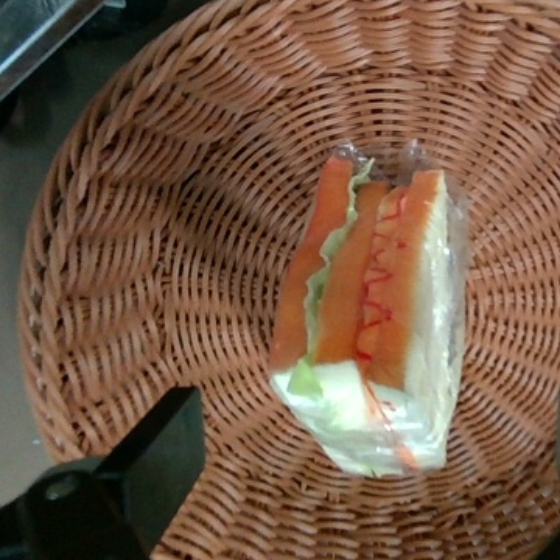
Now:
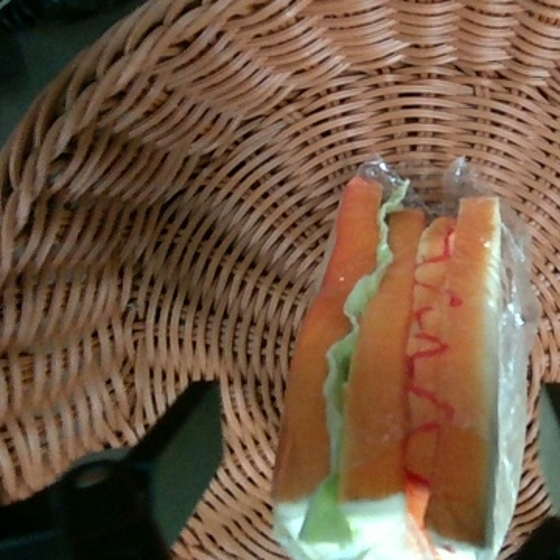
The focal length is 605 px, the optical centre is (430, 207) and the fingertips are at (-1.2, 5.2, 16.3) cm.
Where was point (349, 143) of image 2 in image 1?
[327, 131]
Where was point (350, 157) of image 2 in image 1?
[329, 142]
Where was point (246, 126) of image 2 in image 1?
[246, 119]
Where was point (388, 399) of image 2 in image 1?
[348, 308]
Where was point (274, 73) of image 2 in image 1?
[266, 77]
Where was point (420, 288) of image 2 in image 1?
[378, 237]
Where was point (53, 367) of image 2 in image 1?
[104, 309]
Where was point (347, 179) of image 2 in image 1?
[326, 159]
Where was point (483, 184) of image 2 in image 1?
[433, 160]
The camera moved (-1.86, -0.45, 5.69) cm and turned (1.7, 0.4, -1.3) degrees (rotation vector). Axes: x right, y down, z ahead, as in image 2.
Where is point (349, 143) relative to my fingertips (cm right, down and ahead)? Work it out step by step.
In image 1: (327, 131)
Lens distortion: small
Corrected for the turn = (327, 131) rotated by (-1.7, -0.4, 1.3) degrees = (325, 147)
Parallax in x = 325 - 349 = -24 px
Pixels from centre = 325 - 430 = -105 px
Depth = (focal length × move right - pixels from centre × move ahead) / parallax = (605 × (-1.86) - (-105) × 5.69) / (-24) = (-1125.3 - (-597.45)) / (-24) = -527.85 / (-24) = 22.0 cm
Right of the camera = (x - centre x) × depth / focal length = (349 - 430) × 22.0 / 605 = -2.9 cm
Down from the camera = (y - centre y) × depth / focal length = (143 - 207) × 22.0 / 605 = -2.3 cm
From the fingertips = (right, down, depth) - fingertips = (-2.9, -2.3, 22.0) - (-1.2, 5.2, 16.3) = (-1.7, -7.5, 5.7) cm
Would closing now pinch that exact spot? no
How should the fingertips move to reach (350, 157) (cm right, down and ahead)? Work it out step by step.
In image 1: (329, 142)
Lens distortion: small
Corrected for the turn = (329, 142) rotated by (-1.7, -0.4, 1.3) degrees = (326, 158)
Parallax in x = 326 - 350 = -24 px
Pixels from centre = 326 - 430 = -104 px
Depth = (focal length × move right - pixels from centre × move ahead) / parallax = (605 × (-1.86) - (-104) × 5.69) / (-24) = (-1125.3 - (-591.76)) / (-24) = -533.54 / (-24) = 22.2 cm
Right of the camera = (x - centre x) × depth / focal length = (350 - 430) × 22.2 / 605 = -2.9 cm
Down from the camera = (y - centre y) × depth / focal length = (157 - 207) × 22.2 / 605 = -1.8 cm
From the fingertips = (right, down, depth) - fingertips = (-2.9, -1.8, 22.2) - (-1.2, 5.2, 16.3) = (-1.7, -7.0, 5.9) cm
Would closing now pinch that exact spot? no
